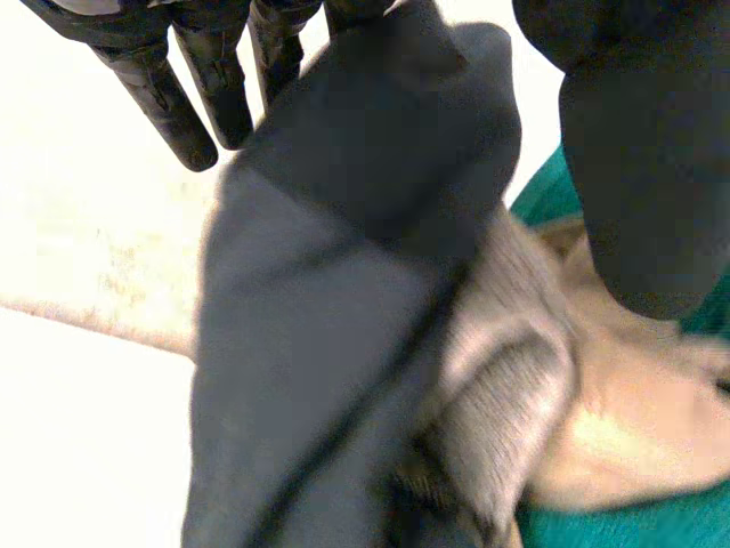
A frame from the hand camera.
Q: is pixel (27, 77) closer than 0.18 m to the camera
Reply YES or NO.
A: NO
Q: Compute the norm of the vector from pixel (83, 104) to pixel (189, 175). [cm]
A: 11.0
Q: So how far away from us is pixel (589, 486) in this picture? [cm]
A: 14.6
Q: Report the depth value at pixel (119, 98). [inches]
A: 16.6
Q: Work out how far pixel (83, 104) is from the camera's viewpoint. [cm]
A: 41.6
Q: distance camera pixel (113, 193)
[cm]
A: 44.5
